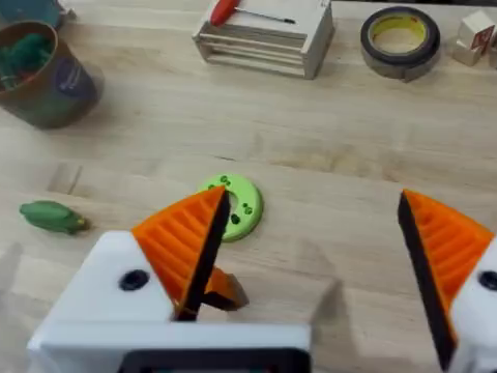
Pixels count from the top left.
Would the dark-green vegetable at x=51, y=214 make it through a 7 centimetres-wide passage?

Yep.

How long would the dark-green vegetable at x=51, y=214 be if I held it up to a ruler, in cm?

Looks like 8.8 centimetres.

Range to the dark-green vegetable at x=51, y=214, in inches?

19.0 inches from the camera.

